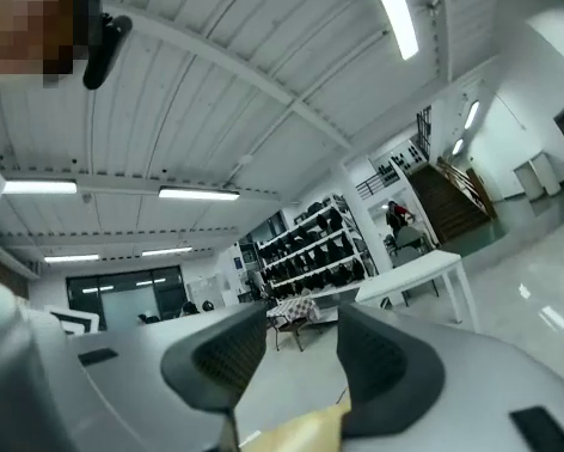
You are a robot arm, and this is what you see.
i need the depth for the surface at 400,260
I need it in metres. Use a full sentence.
The distance between the camera and the surface at 400,260 comes out to 2.44 metres.

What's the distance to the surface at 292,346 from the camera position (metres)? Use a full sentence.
The z-distance from the camera to the surface at 292,346 is 2.62 metres.

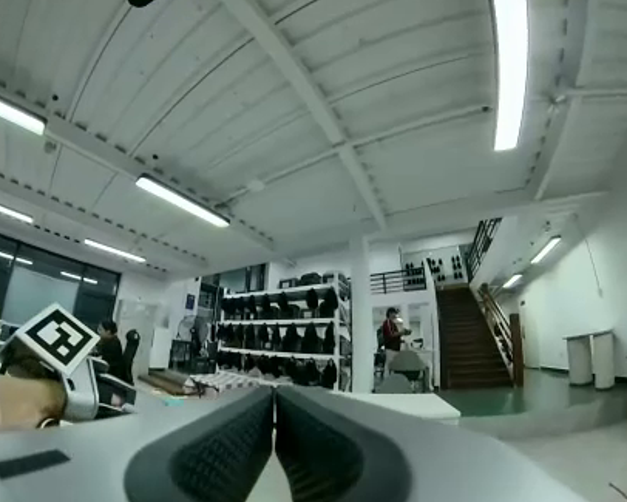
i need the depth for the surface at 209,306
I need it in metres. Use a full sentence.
The distance between the camera and the surface at 209,306 comes out to 5.71 metres.

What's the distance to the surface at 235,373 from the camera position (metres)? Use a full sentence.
The z-distance from the camera to the surface at 235,373 is 3.01 metres.

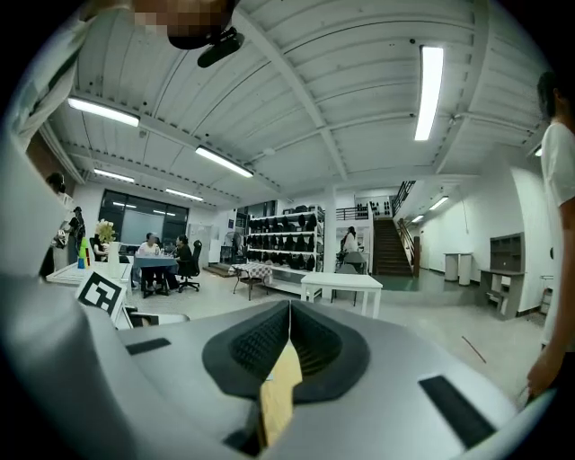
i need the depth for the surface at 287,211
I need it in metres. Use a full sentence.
The distance between the camera and the surface at 287,211 comes out to 3.27 metres.

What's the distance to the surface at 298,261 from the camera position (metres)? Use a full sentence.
The z-distance from the camera to the surface at 298,261 is 2.79 metres.

